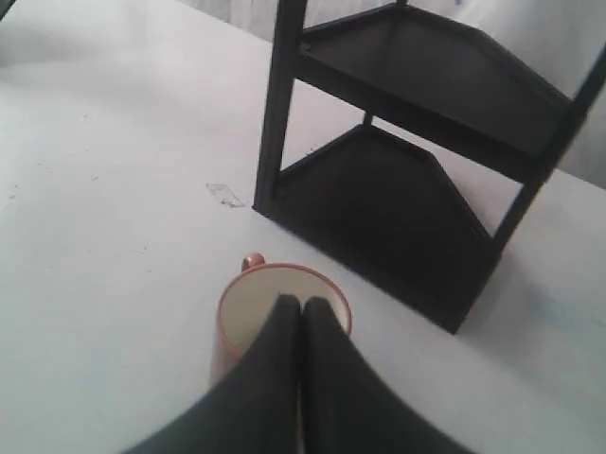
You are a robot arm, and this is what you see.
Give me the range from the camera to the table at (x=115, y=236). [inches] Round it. 17 in
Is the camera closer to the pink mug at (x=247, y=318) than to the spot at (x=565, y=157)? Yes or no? yes
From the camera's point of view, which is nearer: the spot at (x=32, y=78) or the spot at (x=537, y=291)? the spot at (x=537, y=291)
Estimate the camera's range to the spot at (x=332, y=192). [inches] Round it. 20 in
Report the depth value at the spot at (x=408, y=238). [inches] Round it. 18 in
